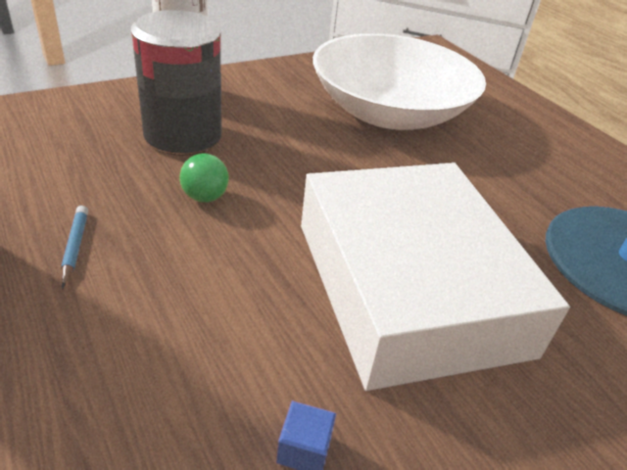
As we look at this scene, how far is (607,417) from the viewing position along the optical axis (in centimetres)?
34.8

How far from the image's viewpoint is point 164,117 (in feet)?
1.619

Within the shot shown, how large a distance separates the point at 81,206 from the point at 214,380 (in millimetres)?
192

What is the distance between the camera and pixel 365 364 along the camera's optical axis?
340mm

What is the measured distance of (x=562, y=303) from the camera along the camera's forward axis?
346 millimetres

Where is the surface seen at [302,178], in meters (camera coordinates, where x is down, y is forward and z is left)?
(-0.051, 0.513, 0.010)

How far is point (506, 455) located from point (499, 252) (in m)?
0.128

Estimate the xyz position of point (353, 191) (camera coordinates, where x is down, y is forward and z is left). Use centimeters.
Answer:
(-3.2, 41.4, -2.9)

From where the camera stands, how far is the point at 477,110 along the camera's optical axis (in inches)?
25.67

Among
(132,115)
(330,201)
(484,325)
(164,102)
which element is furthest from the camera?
(132,115)

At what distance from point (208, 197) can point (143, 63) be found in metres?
0.127

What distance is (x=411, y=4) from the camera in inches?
71.73

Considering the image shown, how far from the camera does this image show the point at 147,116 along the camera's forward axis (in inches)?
19.76

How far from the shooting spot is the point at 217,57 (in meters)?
0.484

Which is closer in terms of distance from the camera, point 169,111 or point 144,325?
point 144,325

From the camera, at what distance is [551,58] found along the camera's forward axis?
0.923 metres

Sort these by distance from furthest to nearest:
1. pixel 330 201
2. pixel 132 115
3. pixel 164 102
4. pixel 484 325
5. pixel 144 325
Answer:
pixel 132 115 → pixel 164 102 → pixel 330 201 → pixel 144 325 → pixel 484 325

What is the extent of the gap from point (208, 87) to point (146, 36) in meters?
0.064

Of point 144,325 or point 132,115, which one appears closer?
point 144,325

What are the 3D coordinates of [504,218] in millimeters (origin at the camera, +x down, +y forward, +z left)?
(-14, 496, -168)

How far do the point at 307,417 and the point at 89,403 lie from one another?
0.415ft

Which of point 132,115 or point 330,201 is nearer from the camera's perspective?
point 330,201

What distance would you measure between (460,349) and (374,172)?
156 mm
